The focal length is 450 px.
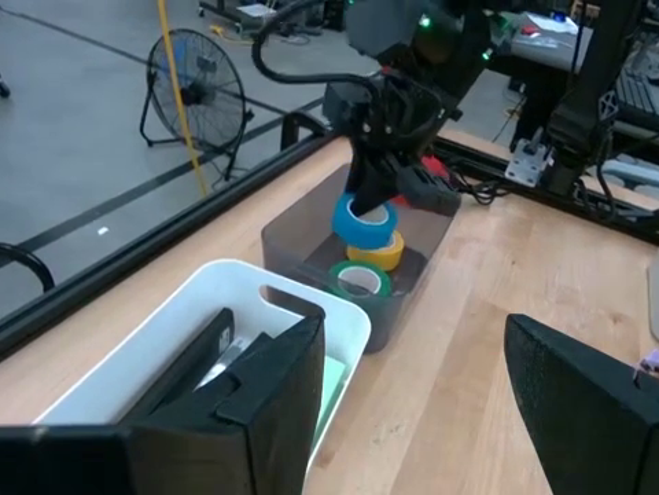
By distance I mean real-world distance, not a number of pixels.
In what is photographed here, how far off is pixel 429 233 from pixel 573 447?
1.467 feet

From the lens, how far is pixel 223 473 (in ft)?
0.178

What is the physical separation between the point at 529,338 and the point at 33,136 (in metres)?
2.760

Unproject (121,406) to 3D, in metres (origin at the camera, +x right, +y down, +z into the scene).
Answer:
(-0.132, 0.102, 0.296)

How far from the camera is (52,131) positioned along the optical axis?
94.38 inches

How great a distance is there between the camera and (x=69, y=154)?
88.10 inches

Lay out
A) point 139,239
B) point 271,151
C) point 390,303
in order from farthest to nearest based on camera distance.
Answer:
1. point 271,151
2. point 139,239
3. point 390,303

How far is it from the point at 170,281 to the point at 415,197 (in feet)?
0.817

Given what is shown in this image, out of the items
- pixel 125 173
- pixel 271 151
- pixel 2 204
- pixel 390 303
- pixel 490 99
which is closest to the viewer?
pixel 390 303

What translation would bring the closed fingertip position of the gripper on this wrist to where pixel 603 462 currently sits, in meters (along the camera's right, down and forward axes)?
(0.022, 0.013, -0.044)

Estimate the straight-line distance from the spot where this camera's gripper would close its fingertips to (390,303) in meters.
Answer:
0.251

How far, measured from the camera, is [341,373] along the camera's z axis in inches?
13.11

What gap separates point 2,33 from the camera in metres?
3.366

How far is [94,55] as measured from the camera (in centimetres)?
329.3

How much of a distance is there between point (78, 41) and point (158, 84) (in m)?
1.704

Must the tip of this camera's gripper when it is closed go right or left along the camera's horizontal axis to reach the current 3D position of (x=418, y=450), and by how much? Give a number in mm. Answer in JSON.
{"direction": "right", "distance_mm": 47}

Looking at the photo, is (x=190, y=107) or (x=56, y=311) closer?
(x=56, y=311)

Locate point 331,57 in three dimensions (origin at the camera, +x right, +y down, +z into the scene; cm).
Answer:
(2.7, -171.7, 403.6)

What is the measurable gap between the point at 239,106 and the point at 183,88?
269 millimetres

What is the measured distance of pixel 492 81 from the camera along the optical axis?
378.3cm

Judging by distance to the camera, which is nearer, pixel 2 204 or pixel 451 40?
pixel 451 40

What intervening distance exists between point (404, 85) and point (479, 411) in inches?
10.84

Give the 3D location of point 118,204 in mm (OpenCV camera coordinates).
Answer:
(-888, -184, 1974)

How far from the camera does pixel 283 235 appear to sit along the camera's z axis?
0.425 meters

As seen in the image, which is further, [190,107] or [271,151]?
[271,151]

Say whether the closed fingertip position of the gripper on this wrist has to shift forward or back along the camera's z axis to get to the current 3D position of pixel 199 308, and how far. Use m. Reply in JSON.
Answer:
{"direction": "forward", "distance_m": 0.247}

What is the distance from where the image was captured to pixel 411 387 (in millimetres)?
377
